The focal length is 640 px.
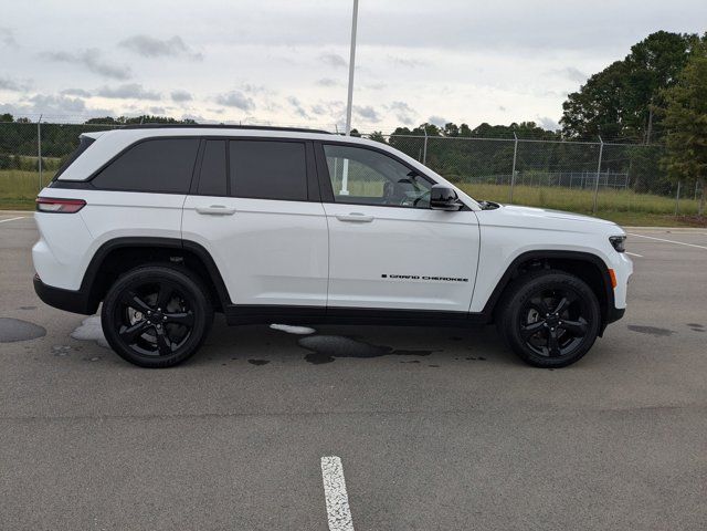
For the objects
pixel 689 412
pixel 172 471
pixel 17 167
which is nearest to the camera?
pixel 172 471

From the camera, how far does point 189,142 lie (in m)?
5.05

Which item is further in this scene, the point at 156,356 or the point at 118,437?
the point at 156,356

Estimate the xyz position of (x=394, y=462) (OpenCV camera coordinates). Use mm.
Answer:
(229, 1092, 3553)

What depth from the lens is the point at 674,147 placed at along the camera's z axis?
21.2m

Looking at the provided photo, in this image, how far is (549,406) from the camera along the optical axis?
446 centimetres

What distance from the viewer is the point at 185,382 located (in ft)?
15.5

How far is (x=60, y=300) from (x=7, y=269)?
4651mm

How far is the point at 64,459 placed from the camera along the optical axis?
3.48 m

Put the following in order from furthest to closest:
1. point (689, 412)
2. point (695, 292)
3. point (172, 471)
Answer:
1. point (695, 292)
2. point (689, 412)
3. point (172, 471)

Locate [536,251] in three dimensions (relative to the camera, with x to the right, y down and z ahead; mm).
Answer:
(1458, -110, 5117)

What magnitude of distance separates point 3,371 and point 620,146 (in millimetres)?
22207

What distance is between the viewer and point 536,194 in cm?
2228

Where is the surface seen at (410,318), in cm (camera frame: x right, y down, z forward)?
(45, 42, 512)

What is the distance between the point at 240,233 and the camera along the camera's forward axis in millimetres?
4898

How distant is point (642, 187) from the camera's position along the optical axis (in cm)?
2448

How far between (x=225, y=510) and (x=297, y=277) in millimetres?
2237

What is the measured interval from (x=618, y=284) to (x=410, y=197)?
1.84 metres

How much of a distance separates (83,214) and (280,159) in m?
1.54

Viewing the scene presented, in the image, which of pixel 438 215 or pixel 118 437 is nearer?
pixel 118 437

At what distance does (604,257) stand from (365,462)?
2805 millimetres

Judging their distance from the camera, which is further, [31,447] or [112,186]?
[112,186]

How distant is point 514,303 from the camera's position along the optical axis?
203 inches
